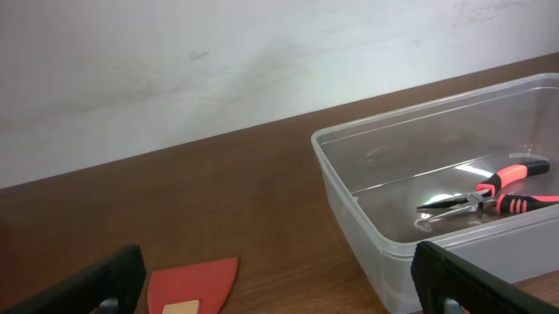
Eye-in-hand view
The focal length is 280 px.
In this photo, of the spot at pixel (465,236) and the spot at pixel (318,106), the one closer to the camera is the spot at pixel (465,236).
From the viewpoint of this photo, the spot at pixel (94,174) is 57.1 centimetres away.
Seen from the camera, the spot at pixel (220,112) lies at a depth of 59.9 centimetres.
The spot at pixel (465,236) and the spot at pixel (318,106) sit about 48.5 centimetres from each other.
The spot at pixel (141,23) sits 50.3 centimetres from the camera.
